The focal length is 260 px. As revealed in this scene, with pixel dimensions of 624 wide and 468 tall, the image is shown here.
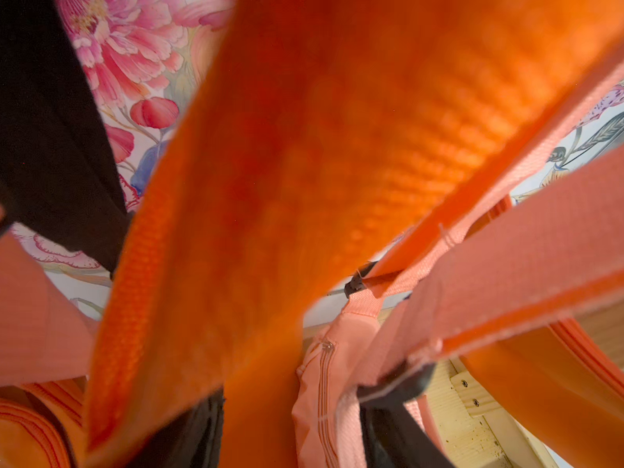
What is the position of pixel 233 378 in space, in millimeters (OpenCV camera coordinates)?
(-79, 134, 257)

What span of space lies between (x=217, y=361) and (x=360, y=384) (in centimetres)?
4.0

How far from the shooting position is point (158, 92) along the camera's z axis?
0.667 feet

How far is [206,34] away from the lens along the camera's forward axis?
0.619 ft

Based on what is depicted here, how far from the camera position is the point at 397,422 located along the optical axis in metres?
0.068

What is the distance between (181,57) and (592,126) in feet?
1.843

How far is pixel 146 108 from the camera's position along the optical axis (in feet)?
0.683

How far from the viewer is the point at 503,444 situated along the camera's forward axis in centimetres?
35.0

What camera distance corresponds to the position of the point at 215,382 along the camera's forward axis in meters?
0.063

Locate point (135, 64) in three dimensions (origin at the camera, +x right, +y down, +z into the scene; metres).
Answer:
(-0.134, -0.120, 0.186)

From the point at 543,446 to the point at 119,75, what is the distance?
1.778 feet

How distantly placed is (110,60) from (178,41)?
0.168ft

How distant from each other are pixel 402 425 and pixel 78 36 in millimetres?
268

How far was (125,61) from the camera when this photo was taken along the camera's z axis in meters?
0.182

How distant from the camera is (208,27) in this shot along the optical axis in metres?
0.187

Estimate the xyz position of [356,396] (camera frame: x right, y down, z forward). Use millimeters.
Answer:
(12, 43, 77)

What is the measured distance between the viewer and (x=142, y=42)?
0.178 m
